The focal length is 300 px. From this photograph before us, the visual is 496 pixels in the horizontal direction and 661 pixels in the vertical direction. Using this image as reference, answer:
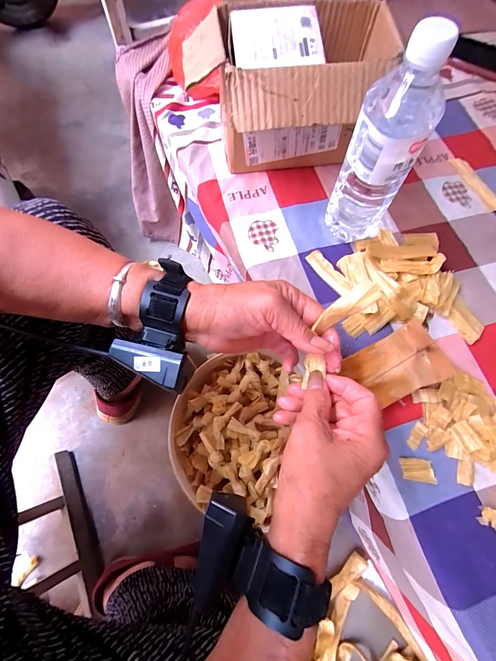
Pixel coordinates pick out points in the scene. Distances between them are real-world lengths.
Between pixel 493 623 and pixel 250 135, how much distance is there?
0.559 m

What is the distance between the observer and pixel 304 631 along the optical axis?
17.7 centimetres

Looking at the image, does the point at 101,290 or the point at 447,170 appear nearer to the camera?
the point at 101,290

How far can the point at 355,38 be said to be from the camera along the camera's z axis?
41.8 centimetres

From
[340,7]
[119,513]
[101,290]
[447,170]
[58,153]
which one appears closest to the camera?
[101,290]

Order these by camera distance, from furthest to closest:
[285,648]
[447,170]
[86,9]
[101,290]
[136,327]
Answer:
[86,9] > [447,170] > [136,327] > [101,290] > [285,648]

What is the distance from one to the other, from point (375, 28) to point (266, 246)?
0.321 metres

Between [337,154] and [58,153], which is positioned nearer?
[337,154]

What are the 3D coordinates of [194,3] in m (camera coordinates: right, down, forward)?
(-0.086, -0.526, 0.489)

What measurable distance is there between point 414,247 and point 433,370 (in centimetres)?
18.5

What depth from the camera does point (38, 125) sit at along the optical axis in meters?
0.944

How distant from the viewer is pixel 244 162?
427mm

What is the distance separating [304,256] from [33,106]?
1118 millimetres

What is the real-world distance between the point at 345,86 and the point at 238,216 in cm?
18.3

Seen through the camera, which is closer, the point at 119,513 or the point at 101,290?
the point at 101,290

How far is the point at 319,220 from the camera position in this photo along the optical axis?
1.397 feet

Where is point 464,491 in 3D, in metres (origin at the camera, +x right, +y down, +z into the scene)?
(0.212, 0.158, 0.298)

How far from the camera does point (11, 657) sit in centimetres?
24.8

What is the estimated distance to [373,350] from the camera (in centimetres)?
33.3

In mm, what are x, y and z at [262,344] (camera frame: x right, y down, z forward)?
(14, 14, 292)

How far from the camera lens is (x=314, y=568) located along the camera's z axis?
190 mm

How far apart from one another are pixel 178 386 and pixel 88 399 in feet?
1.754

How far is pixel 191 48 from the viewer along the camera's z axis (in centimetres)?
35.9
